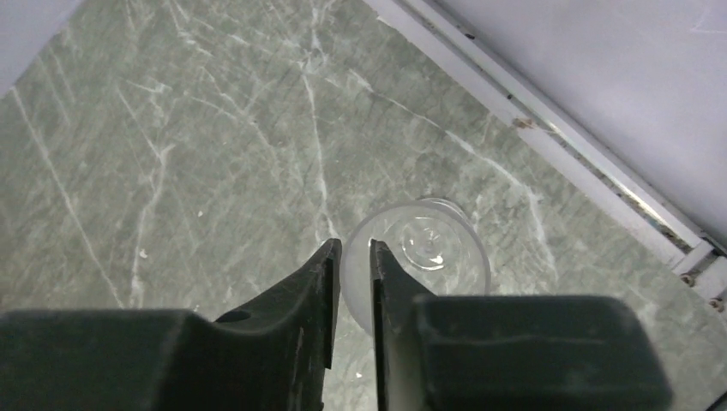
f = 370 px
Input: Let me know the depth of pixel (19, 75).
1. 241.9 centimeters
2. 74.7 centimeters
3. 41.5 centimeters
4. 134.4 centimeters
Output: 3
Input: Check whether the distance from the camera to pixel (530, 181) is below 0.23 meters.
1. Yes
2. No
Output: 2
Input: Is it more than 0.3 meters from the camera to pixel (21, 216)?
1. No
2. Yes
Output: 2
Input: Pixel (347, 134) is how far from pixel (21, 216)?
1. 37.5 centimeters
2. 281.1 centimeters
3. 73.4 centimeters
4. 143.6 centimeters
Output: 1
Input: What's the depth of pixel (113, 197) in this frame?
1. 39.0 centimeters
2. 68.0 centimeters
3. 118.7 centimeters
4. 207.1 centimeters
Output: 1
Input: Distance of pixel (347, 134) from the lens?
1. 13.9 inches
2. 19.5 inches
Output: 1
